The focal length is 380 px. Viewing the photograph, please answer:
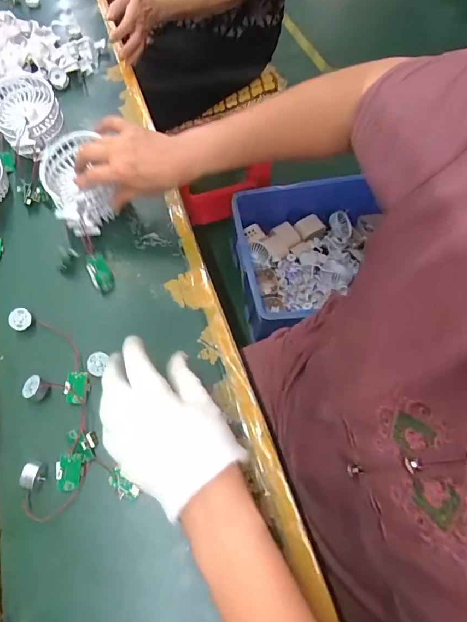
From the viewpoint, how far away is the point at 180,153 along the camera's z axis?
369 mm

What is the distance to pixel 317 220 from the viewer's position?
1.307 m

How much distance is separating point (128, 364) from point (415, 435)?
199 millimetres

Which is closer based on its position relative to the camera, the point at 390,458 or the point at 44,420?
the point at 390,458

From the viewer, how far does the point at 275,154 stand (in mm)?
398

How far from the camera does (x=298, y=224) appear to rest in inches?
51.45

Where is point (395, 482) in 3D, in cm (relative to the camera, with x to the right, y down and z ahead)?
(10.1, 11.1, 29.7)

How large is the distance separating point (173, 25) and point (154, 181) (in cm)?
50.8

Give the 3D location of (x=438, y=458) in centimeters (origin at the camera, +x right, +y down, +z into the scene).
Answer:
(11.7, 8.5, 27.2)

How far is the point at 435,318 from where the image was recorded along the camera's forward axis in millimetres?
268

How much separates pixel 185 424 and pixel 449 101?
28.9 centimetres

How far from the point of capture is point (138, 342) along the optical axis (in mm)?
303

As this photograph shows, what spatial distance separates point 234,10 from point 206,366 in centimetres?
68.0

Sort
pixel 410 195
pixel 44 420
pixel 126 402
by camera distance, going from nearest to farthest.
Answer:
1. pixel 126 402
2. pixel 410 195
3. pixel 44 420

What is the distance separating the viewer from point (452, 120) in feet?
0.910

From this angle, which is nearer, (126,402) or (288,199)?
(126,402)

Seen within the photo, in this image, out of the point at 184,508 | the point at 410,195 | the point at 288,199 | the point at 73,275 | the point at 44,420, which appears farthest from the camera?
the point at 288,199

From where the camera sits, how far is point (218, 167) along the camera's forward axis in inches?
15.22

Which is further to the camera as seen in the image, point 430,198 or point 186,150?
point 186,150

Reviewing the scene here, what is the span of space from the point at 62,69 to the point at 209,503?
0.647 metres

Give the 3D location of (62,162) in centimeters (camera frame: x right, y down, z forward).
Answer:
(-21.1, -18.4, 41.2)

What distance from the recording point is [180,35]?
2.251ft

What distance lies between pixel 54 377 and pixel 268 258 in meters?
0.945
